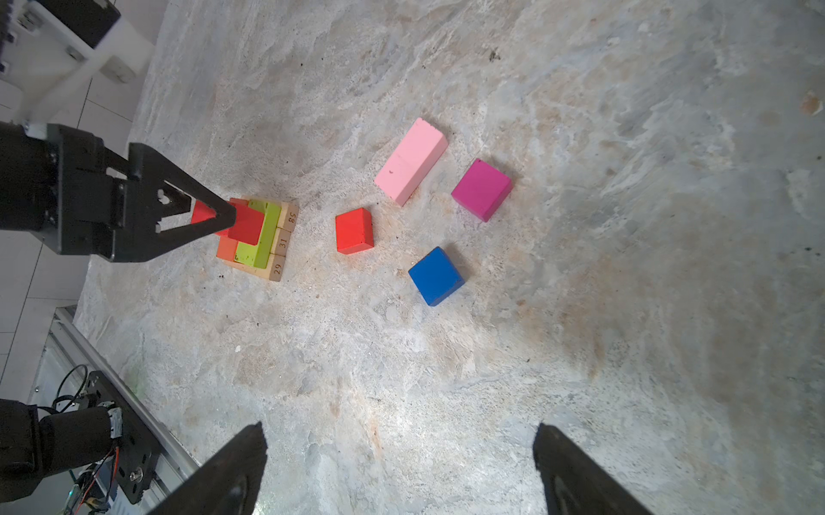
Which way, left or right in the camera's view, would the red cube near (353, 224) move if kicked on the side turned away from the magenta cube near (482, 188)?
Right.
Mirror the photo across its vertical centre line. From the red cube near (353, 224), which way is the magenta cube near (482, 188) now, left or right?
Left.
